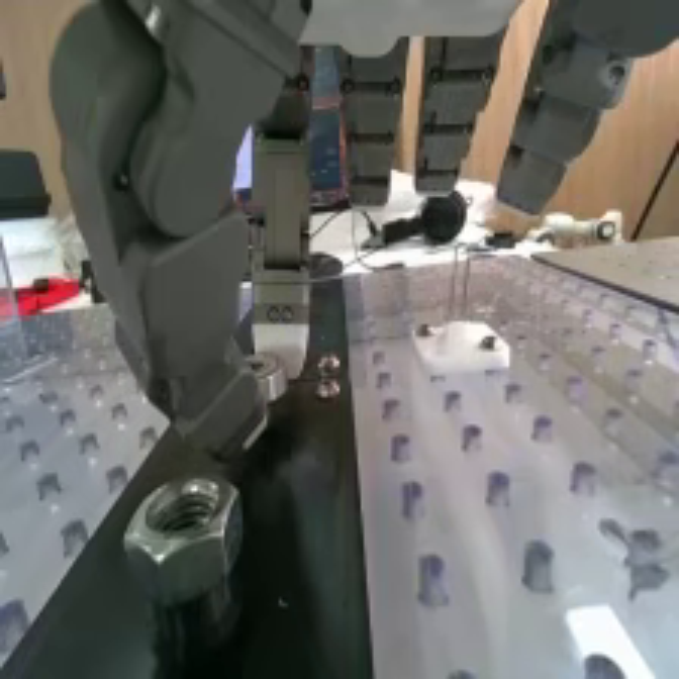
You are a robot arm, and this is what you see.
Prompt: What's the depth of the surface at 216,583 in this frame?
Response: 75 mm

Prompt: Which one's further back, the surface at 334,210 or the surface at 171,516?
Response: the surface at 334,210

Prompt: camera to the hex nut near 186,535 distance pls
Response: 72 mm

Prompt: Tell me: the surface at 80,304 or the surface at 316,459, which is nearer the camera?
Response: the surface at 316,459

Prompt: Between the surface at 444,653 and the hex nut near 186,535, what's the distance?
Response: 51 mm

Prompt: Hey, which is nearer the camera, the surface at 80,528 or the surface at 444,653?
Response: the surface at 444,653

